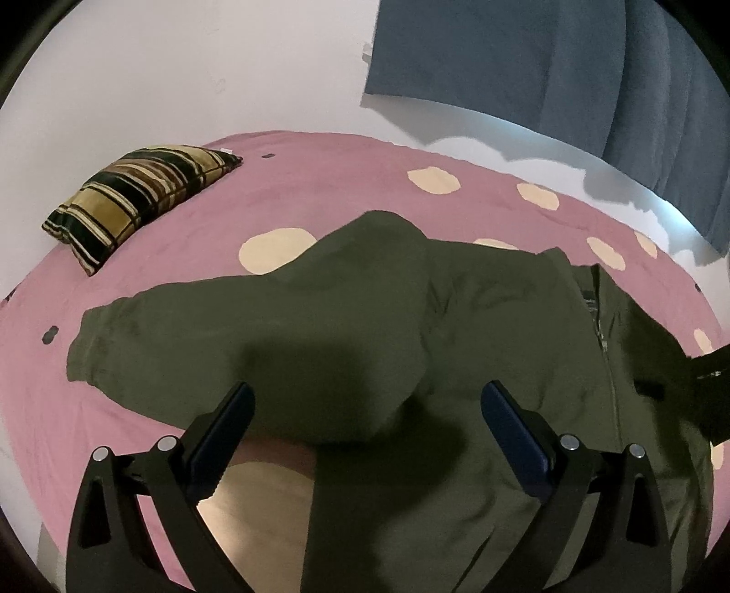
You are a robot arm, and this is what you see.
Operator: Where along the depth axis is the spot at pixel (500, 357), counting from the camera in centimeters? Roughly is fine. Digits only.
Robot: 23
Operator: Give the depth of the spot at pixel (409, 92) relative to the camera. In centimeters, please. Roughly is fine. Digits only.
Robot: 58
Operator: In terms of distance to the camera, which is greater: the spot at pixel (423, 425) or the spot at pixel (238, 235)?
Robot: spot at pixel (238, 235)
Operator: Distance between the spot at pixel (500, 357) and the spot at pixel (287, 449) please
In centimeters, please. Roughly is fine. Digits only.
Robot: 19
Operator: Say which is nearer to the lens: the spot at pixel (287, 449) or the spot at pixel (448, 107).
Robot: spot at pixel (287, 449)
